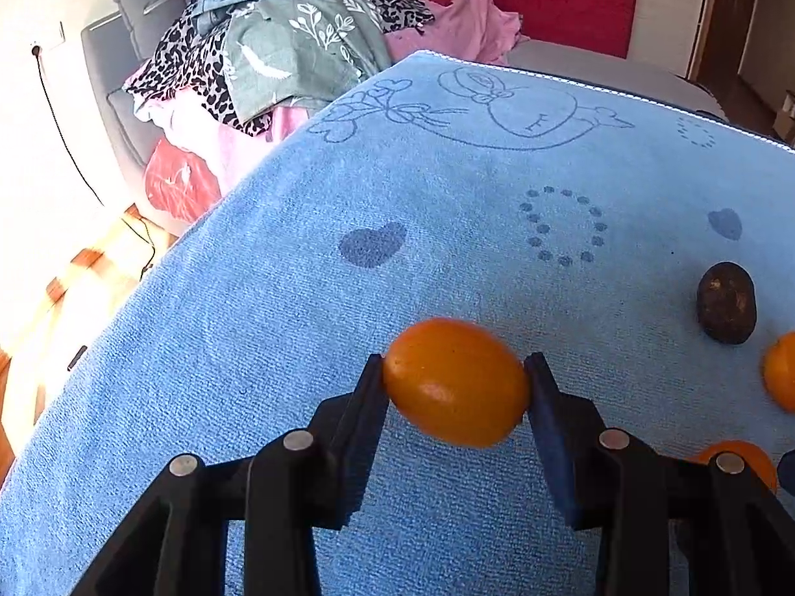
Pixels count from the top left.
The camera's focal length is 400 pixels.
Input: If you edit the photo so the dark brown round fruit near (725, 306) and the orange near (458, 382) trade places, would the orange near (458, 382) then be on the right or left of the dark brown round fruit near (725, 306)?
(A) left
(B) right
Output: B
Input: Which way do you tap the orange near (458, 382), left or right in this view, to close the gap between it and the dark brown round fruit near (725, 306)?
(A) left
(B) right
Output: B
